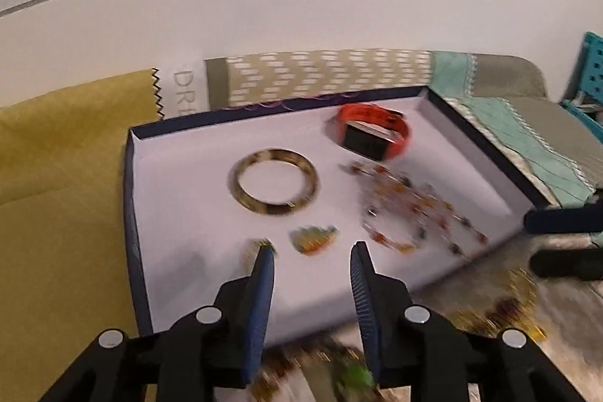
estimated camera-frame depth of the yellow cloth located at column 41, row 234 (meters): 0.18
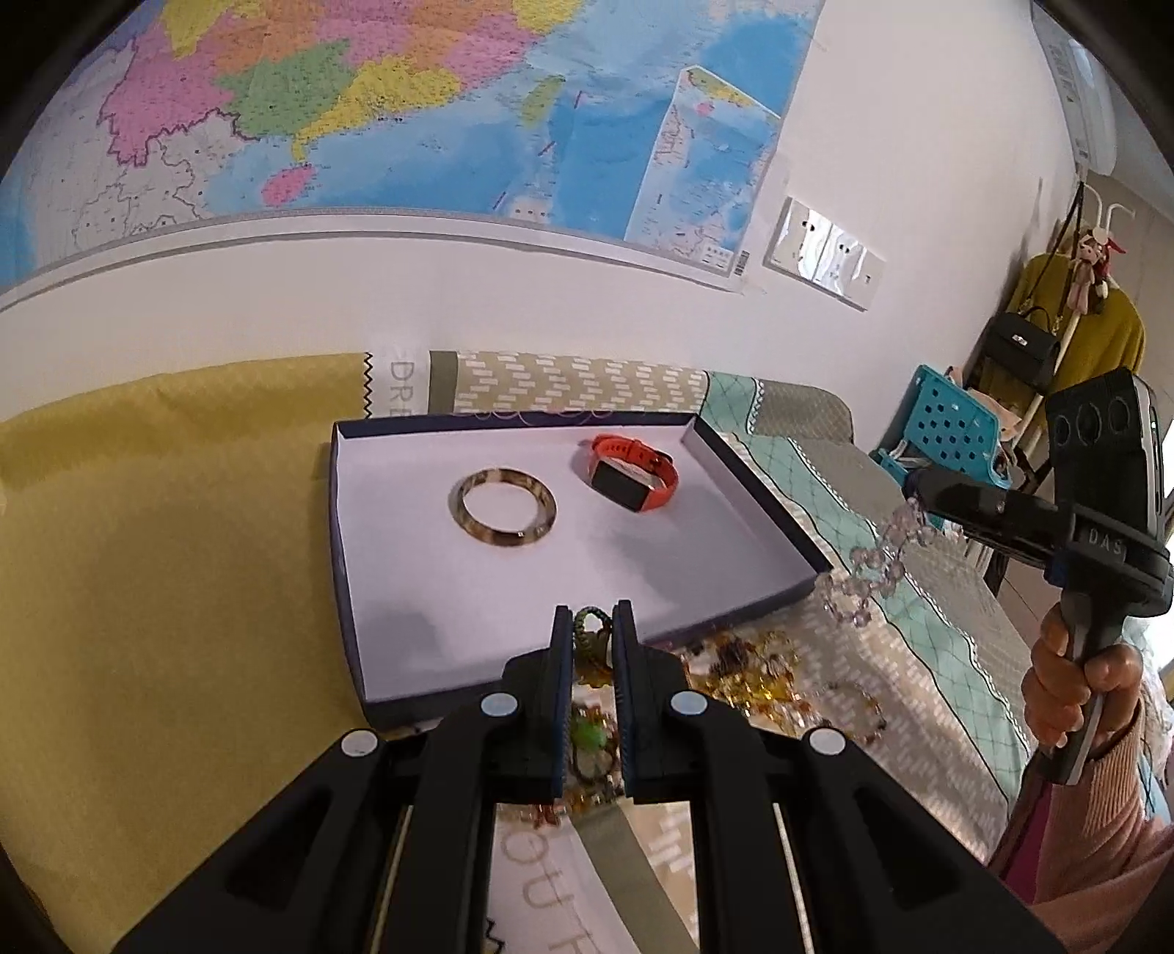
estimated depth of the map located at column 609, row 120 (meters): 0.26
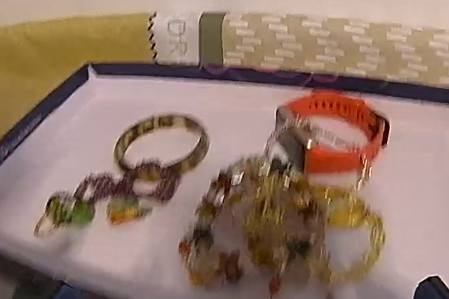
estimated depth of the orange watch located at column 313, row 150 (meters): 0.22
